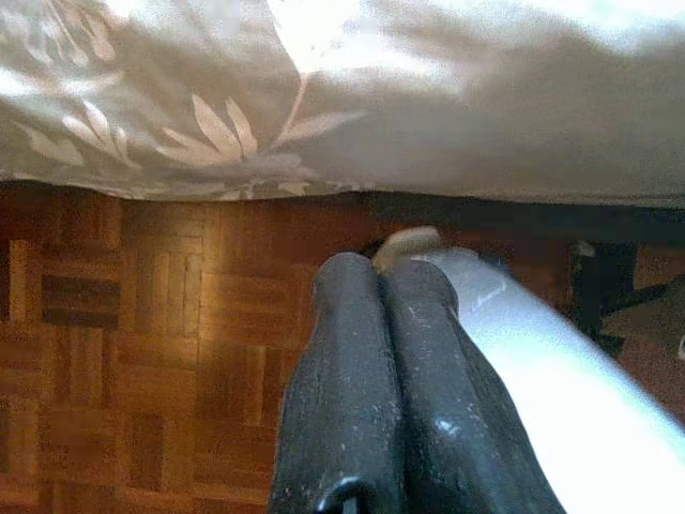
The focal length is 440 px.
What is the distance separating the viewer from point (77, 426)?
28.30 inches

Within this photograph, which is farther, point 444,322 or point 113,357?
point 113,357

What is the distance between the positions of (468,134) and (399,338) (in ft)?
0.510

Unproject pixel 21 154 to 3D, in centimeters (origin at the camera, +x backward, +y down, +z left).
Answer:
(-24.8, -5.7, 18.4)

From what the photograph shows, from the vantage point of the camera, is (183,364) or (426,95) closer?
(426,95)

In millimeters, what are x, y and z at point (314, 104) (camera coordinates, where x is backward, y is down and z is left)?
(-186, -65, 12)

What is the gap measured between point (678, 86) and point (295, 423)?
0.187 meters

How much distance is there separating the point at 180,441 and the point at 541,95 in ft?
2.441

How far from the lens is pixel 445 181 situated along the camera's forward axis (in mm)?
254

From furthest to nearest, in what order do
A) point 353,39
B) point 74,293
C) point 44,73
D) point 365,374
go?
point 74,293 > point 44,73 > point 353,39 > point 365,374

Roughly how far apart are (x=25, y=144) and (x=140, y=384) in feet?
1.853

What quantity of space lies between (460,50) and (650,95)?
0.076 meters

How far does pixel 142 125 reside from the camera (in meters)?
0.211

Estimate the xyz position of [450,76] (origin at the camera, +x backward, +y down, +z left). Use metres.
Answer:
(-0.170, -0.070, -0.042)

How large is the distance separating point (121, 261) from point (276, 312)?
26.0 cm

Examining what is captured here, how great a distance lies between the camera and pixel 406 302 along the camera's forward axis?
7.7 cm

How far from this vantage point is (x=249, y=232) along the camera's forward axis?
0.663 meters

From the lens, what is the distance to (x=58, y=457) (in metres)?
0.724

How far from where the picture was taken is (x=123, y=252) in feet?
2.238

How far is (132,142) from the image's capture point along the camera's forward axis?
0.719ft

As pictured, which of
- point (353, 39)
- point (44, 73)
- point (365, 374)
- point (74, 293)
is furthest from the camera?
point (74, 293)

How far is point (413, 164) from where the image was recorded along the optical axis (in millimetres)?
232

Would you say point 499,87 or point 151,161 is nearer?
point 499,87
